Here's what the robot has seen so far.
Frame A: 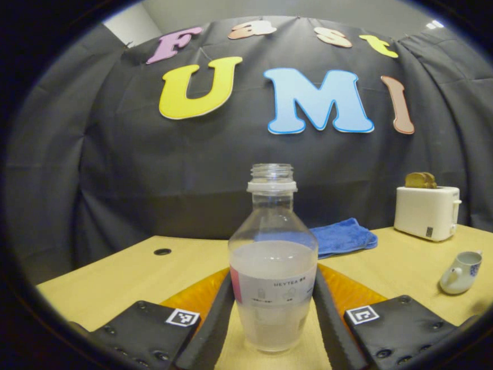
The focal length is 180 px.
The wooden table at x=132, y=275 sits 318 millimeters from the camera.
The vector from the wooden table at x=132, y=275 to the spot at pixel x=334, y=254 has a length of 514 millimeters.
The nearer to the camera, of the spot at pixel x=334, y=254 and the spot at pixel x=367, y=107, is the spot at pixel x=334, y=254.
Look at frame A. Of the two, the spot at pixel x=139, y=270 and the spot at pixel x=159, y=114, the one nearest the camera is the spot at pixel x=139, y=270.
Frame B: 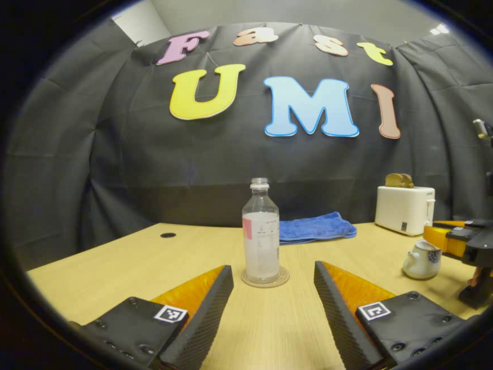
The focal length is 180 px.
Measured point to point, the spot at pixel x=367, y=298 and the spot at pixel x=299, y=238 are 453 millimeters apart.
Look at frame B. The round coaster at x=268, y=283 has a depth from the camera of 288 millimeters.
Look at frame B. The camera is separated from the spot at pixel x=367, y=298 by 66 millimeters.
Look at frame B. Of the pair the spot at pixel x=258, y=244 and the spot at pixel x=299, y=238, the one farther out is the spot at pixel x=299, y=238.
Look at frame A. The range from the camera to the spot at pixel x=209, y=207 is 602 millimeters.
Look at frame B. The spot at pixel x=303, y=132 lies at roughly 644 millimeters from the camera.
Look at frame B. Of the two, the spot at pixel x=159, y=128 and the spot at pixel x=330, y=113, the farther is the spot at pixel x=159, y=128.
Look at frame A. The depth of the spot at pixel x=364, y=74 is 505 millimeters.
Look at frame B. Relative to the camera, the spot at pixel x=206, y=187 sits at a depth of 702 millimeters.
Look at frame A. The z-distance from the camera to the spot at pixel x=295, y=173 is 559 millimeters.
